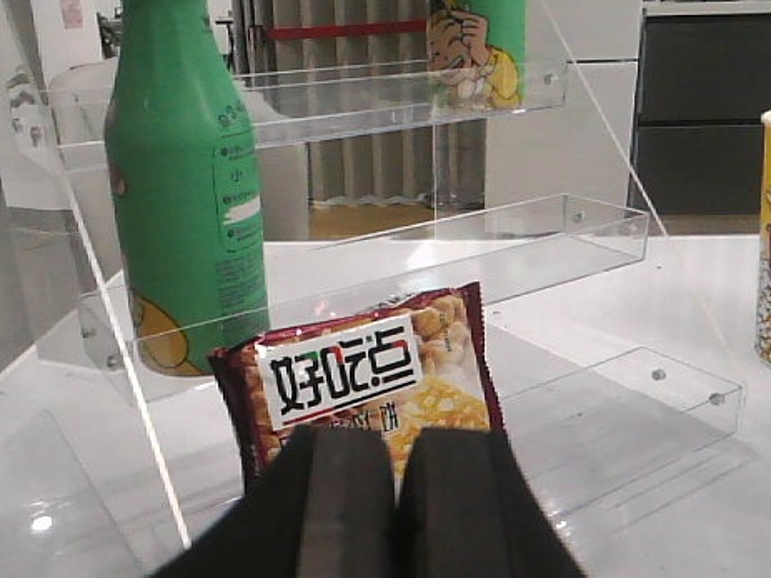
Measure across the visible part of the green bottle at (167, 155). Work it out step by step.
Actual size ≈ 6.3 cm
Endpoints: (108, 164), (253, 143)
Size in the image = √((253 − 108)² + (164 − 143)²) = 147 px
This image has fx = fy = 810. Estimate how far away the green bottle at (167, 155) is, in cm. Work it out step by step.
Distance from the camera = focal length × actual size ÷ size in the image = 810 × 6.3 ÷ 147 = 34.7 cm
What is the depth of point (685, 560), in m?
0.407
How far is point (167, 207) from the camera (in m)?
0.355
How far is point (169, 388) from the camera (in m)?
0.375
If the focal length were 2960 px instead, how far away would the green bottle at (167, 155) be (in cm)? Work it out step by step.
Distance from the camera = focal length × actual size ÷ size in the image = 2960 × 6.3 ÷ 147 = 126.9 cm
